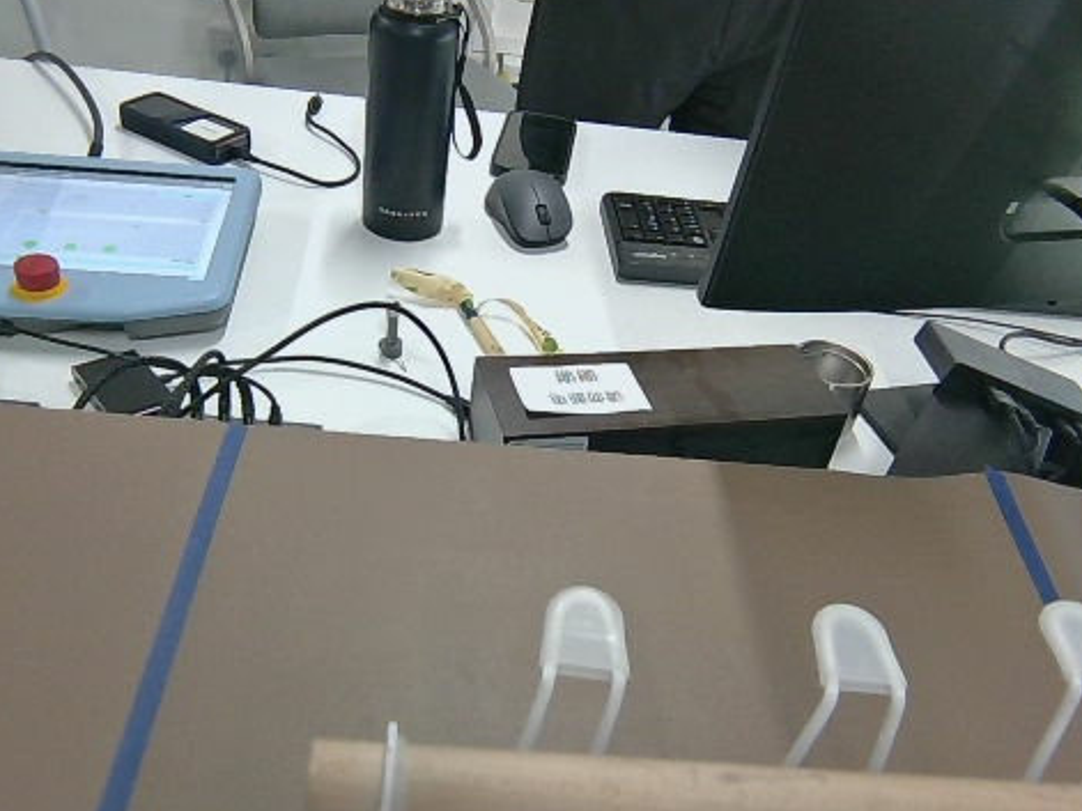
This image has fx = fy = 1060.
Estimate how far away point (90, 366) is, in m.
0.699
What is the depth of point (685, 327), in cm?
85.9
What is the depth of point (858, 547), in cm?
52.1
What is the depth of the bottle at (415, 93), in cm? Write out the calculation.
Physical size ~ 6.7 cm
Edge pixels: (368, 89), (453, 97)
Size in the image = sqrt((453 - 368)**2 + (97 - 89)**2) = 85 px
Depth = focal length * physical size / size in the image = 1060 * 6.7 / 85 = 83.6 cm
